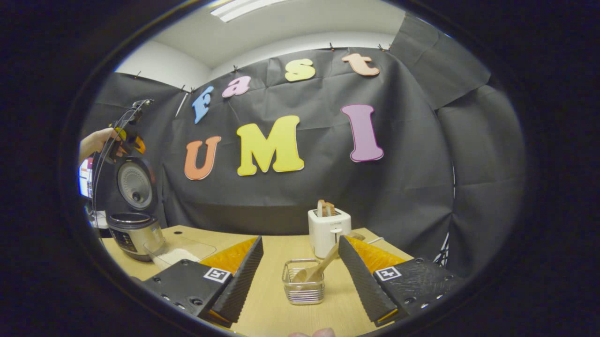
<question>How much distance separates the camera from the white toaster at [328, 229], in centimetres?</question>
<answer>Approximately 41.6 cm</answer>
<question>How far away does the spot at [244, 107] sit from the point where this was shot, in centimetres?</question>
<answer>Approximately 79.1 cm</answer>
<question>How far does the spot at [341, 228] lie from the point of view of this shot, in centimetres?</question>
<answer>Approximately 41.9 cm</answer>
